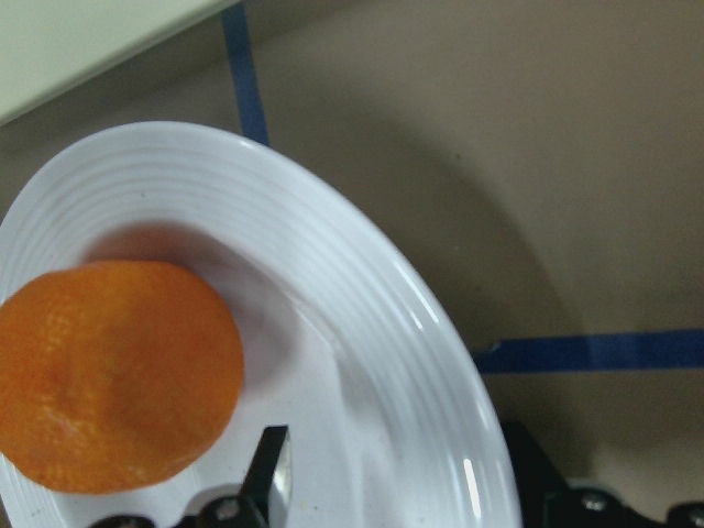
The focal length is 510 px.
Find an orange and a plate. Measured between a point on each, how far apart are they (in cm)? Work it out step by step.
Orange: pixel (123, 365), depth ≈ 13.6 cm
Plate: pixel (358, 360), depth ≈ 13.6 cm
Gap across the image ≈ 6.3 cm
Depth gap = 13.6 - 13.6 = 0.0 cm
Distance = sqrt(gap across the image^2 + depth gap^2) = sqrt(6.3^2 + 0.0^2) = 6.3 cm
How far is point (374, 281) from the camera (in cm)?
12.5
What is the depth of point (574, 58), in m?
0.125
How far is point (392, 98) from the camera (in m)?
0.147
